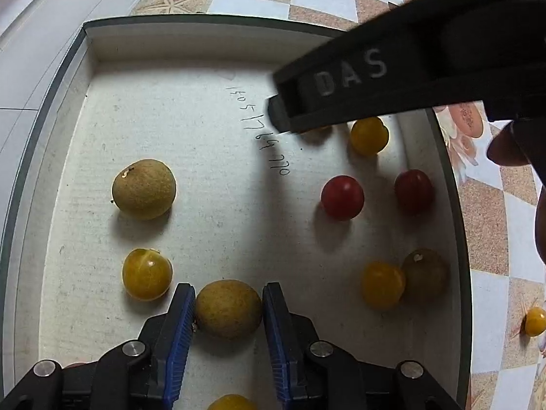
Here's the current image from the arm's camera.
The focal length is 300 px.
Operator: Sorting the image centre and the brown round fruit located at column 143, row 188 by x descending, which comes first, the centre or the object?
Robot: The centre
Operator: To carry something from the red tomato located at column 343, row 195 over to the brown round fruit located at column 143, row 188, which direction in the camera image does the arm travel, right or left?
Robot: Left
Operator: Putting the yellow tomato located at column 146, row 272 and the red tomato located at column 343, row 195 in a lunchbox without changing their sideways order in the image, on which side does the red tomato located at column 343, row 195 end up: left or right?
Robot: Right
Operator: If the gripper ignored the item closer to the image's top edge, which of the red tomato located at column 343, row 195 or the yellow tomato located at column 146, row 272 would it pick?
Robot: The yellow tomato
